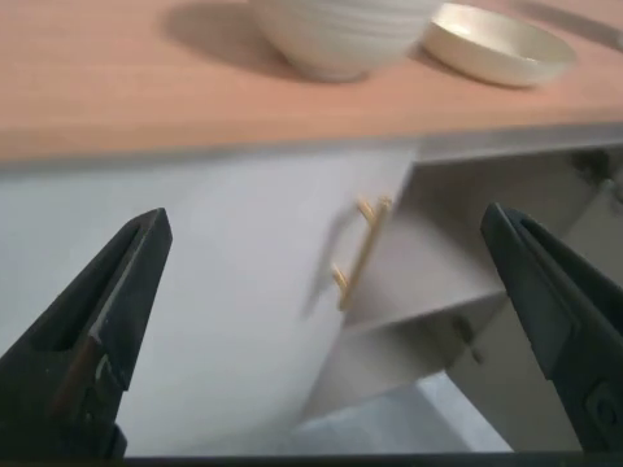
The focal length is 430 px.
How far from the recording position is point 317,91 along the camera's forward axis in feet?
0.922

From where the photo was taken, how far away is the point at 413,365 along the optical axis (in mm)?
825

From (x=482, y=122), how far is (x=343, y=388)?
56.6 cm

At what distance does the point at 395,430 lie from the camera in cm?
88.2

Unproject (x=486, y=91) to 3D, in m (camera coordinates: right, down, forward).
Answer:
(0.138, -0.113, 0.339)

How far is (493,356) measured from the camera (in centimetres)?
73.5

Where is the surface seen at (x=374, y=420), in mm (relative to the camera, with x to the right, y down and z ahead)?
(130, 386, 867)

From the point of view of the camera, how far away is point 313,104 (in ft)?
0.888

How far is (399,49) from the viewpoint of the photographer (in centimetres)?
26.9

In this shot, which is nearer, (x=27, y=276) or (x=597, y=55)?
(x=27, y=276)

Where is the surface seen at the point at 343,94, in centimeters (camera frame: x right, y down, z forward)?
(2.1, -9.4, 28.7)

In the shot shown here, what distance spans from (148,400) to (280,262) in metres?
0.245

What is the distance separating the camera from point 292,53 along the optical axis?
0.273m

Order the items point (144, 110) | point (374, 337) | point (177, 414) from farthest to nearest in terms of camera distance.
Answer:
point (374, 337) → point (177, 414) → point (144, 110)

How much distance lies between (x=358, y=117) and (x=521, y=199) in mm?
478

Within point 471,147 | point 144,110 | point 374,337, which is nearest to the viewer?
point 144,110

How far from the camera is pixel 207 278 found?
363 millimetres

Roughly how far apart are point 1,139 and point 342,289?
31.3 cm

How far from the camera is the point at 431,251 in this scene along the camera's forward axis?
66.7cm

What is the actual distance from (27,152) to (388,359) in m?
0.733

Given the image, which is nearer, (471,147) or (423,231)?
(471,147)

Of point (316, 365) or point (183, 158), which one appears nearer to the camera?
point (183, 158)

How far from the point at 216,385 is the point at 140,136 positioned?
0.378 m
